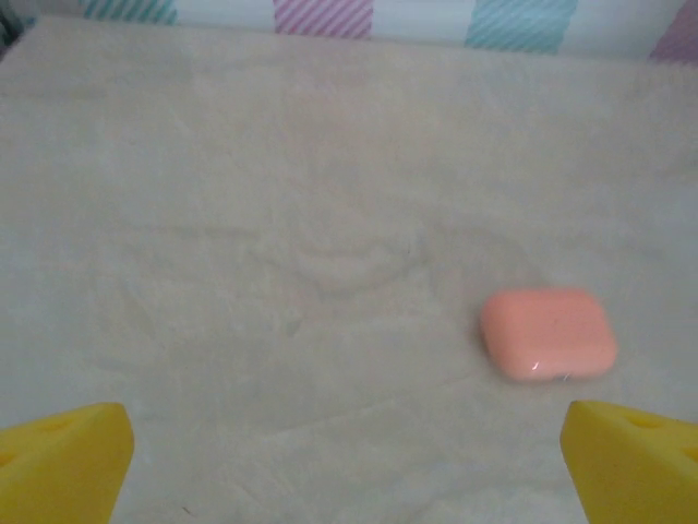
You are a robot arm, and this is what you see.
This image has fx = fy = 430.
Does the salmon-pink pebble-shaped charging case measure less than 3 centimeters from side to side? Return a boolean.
false

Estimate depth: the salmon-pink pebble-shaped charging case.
19.8 centimeters

